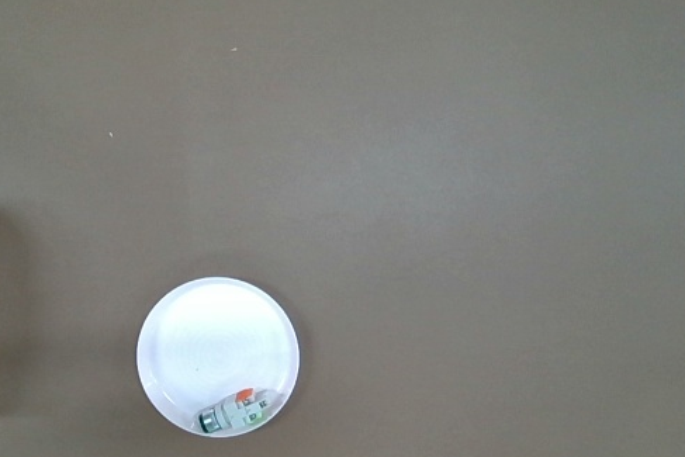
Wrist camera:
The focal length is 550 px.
Operator: In the real world, how wide is the pink plate? Answer in a sentence.
Robot: I'd say 185 millimeters.
Operator: The pink plate — depth? Tell me briefly.
Robot: Looks like 628 millimeters.
